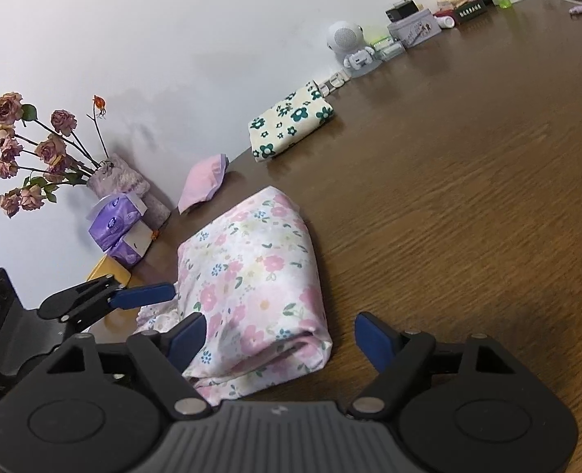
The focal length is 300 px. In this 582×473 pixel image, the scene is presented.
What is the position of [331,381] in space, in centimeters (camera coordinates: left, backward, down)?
(-2.2, -15.0, 7.8)

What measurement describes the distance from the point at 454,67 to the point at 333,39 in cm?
32.2

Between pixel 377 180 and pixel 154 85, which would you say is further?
pixel 154 85

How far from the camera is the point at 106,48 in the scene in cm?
58.7

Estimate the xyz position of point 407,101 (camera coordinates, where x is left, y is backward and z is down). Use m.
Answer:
(-0.148, -0.341, -0.171)

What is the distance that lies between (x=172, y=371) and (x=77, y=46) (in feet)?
3.102

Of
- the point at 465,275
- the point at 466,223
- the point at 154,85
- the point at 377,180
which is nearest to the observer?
the point at 465,275

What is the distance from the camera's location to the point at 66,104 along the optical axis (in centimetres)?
66.1

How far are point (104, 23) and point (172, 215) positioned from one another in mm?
588

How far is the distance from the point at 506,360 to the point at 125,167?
863mm

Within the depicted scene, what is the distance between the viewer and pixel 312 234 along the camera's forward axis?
0.867ft

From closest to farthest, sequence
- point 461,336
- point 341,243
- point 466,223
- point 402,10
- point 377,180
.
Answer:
1. point 461,336
2. point 466,223
3. point 341,243
4. point 377,180
5. point 402,10

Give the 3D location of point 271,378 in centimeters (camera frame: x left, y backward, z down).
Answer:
(1.1, -16.9, 8.6)

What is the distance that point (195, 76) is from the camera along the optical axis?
2.157 feet

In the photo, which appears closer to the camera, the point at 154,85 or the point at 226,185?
the point at 226,185

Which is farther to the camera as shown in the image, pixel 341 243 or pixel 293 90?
pixel 293 90

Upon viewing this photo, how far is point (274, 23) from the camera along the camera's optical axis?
0.586m

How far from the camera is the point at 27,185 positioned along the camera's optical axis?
21.96 inches

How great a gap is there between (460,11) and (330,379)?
0.742 metres

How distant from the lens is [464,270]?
0.144 meters

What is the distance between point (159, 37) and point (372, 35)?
52.1cm

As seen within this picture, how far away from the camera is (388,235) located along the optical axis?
0.203m

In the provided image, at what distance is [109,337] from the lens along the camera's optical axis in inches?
17.31
